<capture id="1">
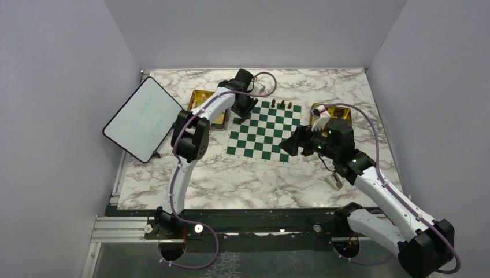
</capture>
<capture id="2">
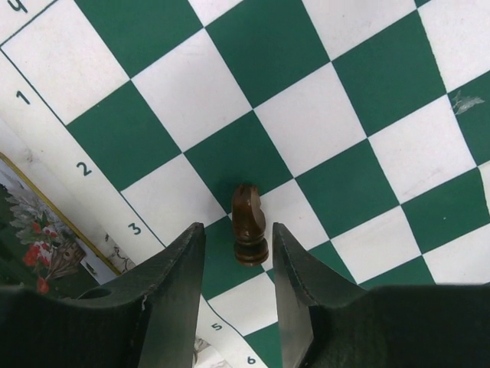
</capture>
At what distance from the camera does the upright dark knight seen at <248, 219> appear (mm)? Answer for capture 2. About 141mm
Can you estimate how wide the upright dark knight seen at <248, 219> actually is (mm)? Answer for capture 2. About 15mm
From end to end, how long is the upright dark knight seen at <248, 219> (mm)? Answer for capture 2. About 38mm
